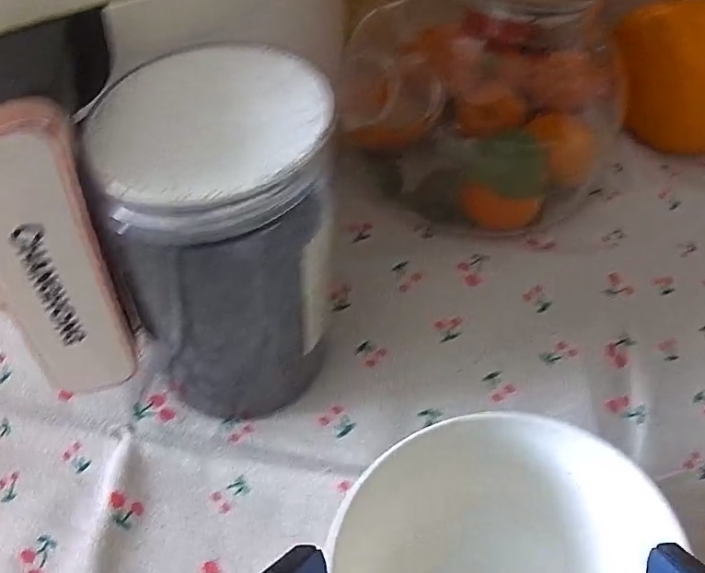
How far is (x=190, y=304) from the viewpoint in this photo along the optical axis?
202 mm

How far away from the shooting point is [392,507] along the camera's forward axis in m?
0.203

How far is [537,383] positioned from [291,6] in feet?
0.568

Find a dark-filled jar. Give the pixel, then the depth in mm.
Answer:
(216, 233), 176 mm

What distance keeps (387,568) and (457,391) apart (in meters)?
0.086

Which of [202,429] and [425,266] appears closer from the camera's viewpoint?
[202,429]

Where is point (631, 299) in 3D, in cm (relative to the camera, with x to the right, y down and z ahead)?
(12.8, 0.4, 29.9)

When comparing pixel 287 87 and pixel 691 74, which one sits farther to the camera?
pixel 691 74

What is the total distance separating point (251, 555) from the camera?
0.735 feet

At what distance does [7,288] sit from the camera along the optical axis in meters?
0.182

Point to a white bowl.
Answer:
[502, 564]

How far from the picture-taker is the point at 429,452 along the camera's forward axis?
0.207 m

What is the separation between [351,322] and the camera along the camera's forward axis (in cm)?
28.4

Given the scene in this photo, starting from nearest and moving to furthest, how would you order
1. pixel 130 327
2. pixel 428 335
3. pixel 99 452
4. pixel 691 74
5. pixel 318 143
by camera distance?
pixel 318 143 < pixel 130 327 < pixel 99 452 < pixel 428 335 < pixel 691 74

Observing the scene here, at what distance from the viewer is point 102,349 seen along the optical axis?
216 mm

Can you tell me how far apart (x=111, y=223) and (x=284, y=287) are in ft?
0.186

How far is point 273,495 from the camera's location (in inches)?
9.35

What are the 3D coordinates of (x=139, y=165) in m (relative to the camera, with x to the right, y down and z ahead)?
(-0.057, -0.033, 0.174)

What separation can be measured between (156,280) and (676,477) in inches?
8.21
